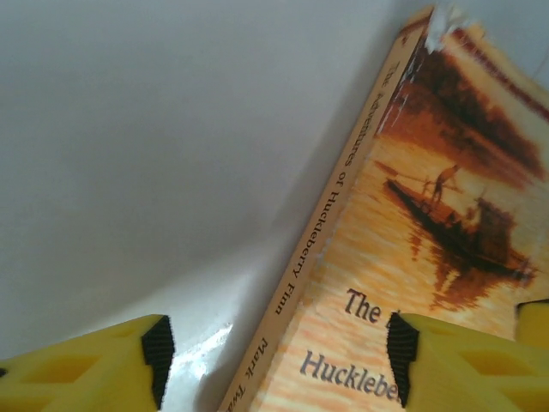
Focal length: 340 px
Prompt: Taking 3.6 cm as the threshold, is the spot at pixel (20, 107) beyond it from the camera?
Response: Yes

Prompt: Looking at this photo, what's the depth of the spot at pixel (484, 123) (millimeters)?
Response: Approx. 127 mm

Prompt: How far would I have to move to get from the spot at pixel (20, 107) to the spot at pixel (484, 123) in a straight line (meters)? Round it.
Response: Approx. 0.15 m

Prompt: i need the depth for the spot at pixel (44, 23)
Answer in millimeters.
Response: Approx. 87 mm

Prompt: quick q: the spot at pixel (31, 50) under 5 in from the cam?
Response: Yes

